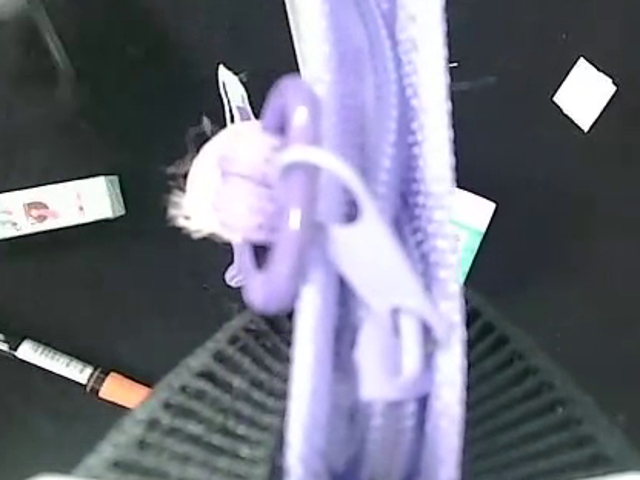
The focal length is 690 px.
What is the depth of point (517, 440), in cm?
9.0
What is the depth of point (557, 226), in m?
0.307
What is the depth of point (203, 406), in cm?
9.3
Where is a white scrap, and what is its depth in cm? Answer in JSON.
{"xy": [582, 93], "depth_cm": 30.6}
